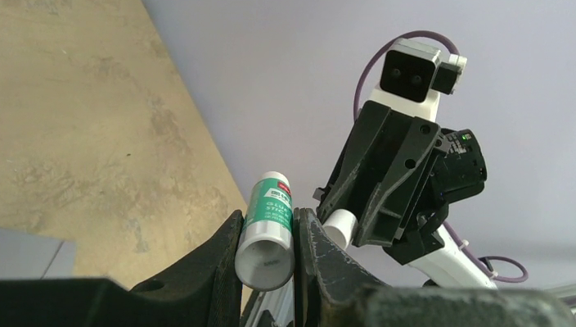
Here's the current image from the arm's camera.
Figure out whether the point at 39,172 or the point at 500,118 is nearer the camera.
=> The point at 39,172.
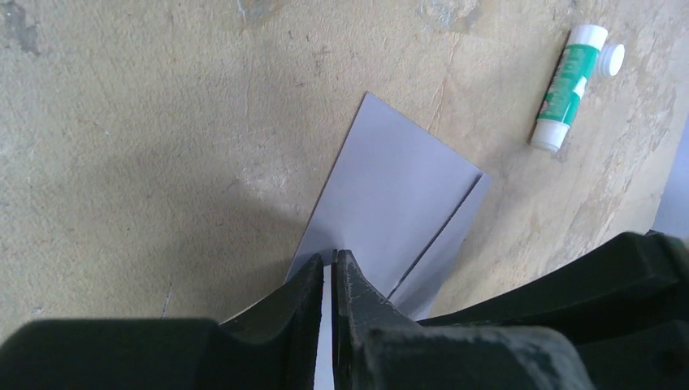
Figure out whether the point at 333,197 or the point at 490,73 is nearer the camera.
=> The point at 333,197.
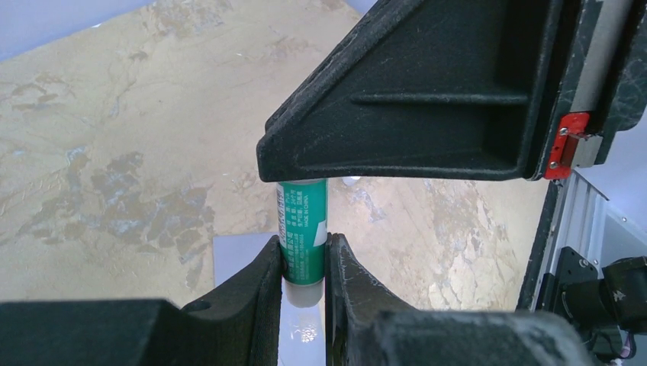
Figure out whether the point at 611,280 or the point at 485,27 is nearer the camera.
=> The point at 485,27.
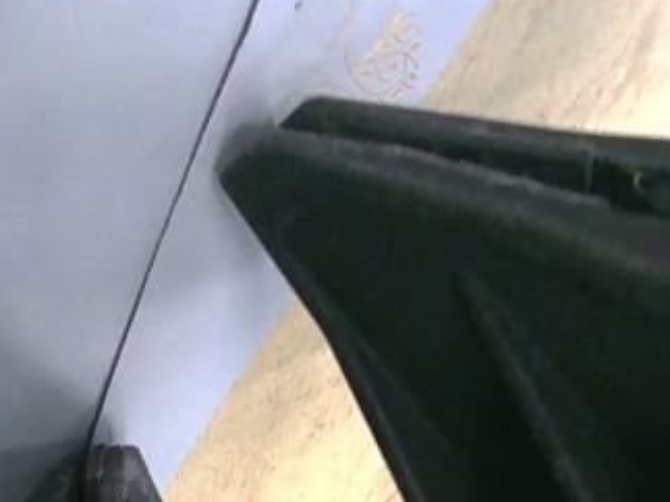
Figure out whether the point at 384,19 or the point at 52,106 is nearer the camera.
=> The point at 52,106.
